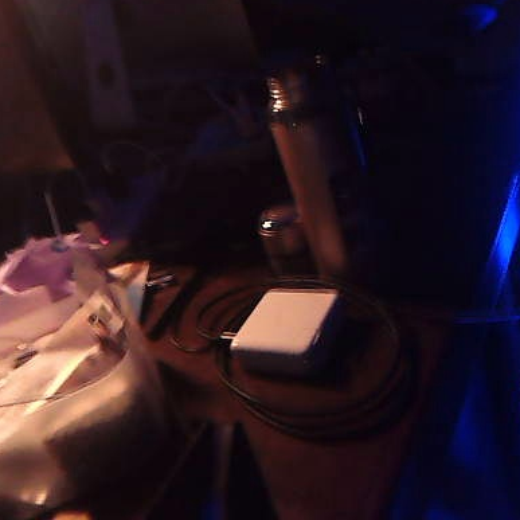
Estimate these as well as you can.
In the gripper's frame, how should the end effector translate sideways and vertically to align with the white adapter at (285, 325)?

right by 0.8 centimeters, down by 28.8 centimeters

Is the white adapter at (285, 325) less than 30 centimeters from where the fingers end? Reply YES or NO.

NO

